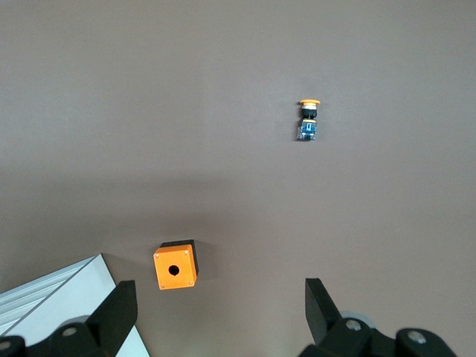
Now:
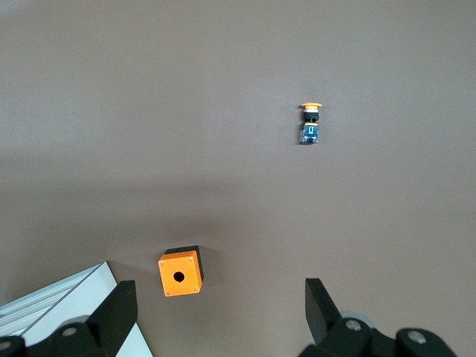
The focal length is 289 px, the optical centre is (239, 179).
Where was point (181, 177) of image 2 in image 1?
[178, 171]
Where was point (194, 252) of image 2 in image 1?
[189, 246]
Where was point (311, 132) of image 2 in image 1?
[309, 128]
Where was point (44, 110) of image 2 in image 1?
[40, 100]
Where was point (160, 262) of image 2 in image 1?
[155, 255]
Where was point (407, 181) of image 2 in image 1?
[402, 180]
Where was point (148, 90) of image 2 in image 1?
[146, 82]
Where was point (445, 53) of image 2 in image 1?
[443, 54]
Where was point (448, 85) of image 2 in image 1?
[445, 85]
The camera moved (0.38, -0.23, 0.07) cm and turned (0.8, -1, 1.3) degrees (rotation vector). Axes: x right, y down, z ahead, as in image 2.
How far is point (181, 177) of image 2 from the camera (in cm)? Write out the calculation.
In image 1: (178, 171)
Lens distortion: small
Without the rotation = (178, 171) rotated by (-0.8, 1, -1.3) degrees = (183, 176)
Parallax in x = 183 - 181 = 2 px, too small to triangulate
Estimated depth ≈ 61.0 cm
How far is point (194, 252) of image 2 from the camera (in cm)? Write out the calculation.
In image 1: (189, 246)
Lens distortion: small
Without the rotation = (189, 246) rotated by (-0.8, 1, -1.3) degrees = (196, 251)
Parallax in x = 196 - 194 = 2 px, too small to triangulate
Estimated depth ≈ 59.3 cm
